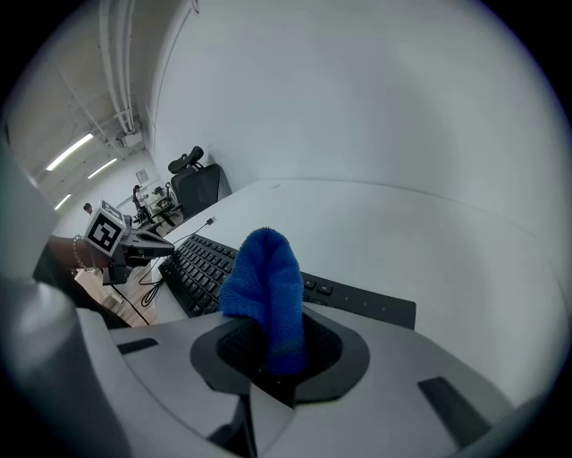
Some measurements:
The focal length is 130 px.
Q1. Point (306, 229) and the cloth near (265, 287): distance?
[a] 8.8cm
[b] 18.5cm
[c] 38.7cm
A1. [b] 18.5cm

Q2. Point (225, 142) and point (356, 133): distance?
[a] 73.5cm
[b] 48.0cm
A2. [a] 73.5cm

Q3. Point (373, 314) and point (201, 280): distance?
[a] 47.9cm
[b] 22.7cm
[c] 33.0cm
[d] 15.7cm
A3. [b] 22.7cm

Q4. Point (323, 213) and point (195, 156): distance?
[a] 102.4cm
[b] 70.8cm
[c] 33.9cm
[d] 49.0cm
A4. [a] 102.4cm

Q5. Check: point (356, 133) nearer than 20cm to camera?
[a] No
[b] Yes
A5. [a] No

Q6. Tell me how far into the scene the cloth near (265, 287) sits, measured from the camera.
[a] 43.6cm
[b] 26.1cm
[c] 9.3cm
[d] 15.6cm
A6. [c] 9.3cm

